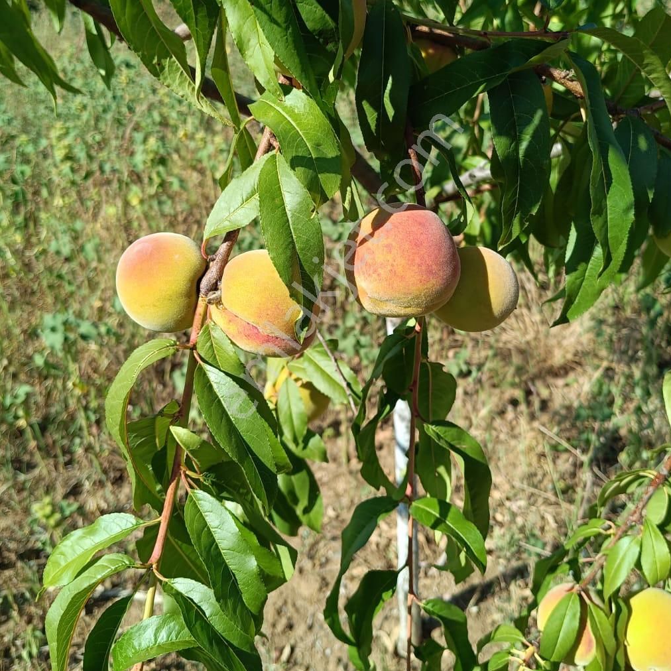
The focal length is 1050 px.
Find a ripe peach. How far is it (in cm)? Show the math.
Pixel: (402, 262)
Opposite edges: (347, 247), (459, 277)
Apparent size = sqrt((459 - 347)^2 + (277 - 247)^2) = 116 px
True size ≈ 7.2 cm
Distance from the camera = focal length * true size / apparent size = 1050 * 7.2 / 116 = 65.2 cm
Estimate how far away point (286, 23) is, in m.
0.531
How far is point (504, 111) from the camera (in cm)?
68.6
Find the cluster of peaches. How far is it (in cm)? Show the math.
Pixel: (374, 276)
Opposite edges: (119, 295), (514, 273)
Apparent size = sqrt((514 - 119)^2 + (295 - 273)^2) = 396 px
True size ≈ 24.6 cm
Distance from the camera = focal length * true size / apparent size = 1050 * 24.6 / 396 = 65.2 cm
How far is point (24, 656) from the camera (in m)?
1.553
